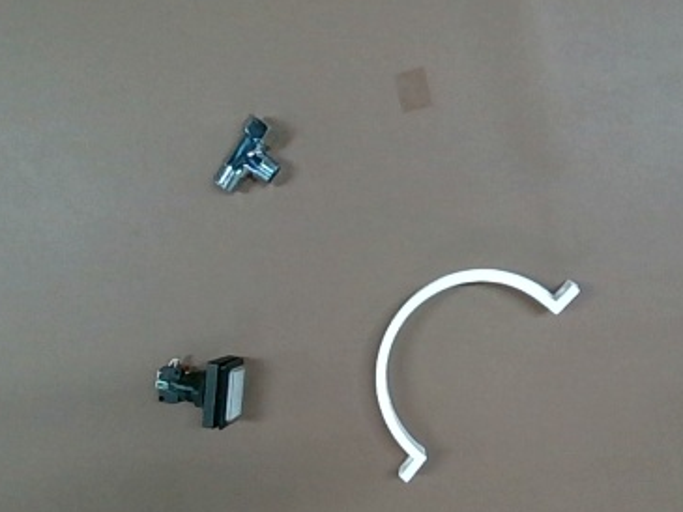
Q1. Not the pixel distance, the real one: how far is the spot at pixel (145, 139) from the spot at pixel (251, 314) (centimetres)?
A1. 15.5

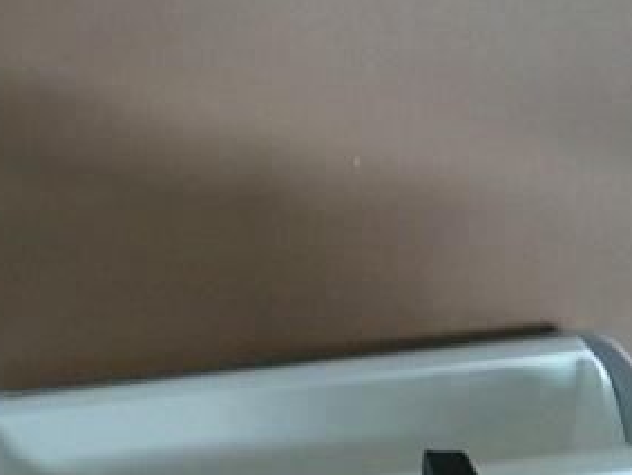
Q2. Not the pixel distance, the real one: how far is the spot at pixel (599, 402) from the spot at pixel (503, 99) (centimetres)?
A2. 12.5

